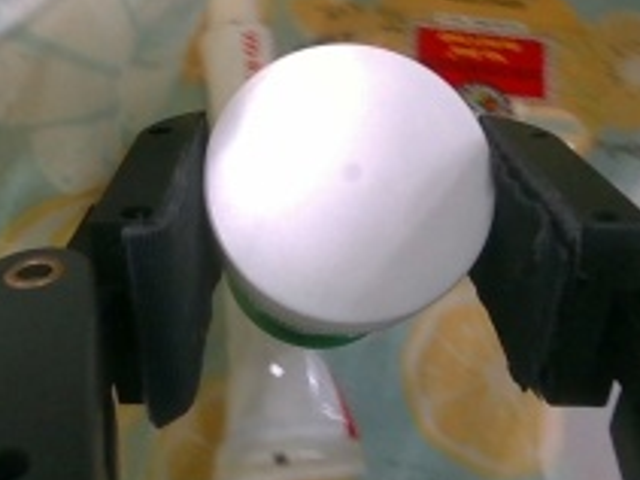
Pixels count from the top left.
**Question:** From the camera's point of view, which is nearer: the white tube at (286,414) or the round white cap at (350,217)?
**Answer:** round white cap

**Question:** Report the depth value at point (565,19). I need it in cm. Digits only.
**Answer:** 19

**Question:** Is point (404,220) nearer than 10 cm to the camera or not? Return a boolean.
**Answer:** True

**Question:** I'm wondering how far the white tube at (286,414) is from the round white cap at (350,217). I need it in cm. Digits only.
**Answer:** 9

